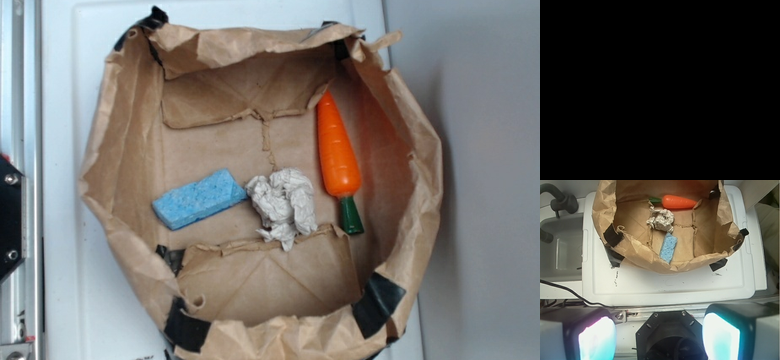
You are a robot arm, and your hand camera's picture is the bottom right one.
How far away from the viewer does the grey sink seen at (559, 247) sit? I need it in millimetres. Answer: 385 millimetres.
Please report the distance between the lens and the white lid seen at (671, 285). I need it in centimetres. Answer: 28.6 centimetres.
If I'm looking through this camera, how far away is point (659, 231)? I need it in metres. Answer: 0.297 metres.
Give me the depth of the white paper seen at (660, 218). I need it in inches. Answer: 10.4 inches.
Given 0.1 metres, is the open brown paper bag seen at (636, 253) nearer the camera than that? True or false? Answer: False.
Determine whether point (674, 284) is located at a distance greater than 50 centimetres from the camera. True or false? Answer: False.
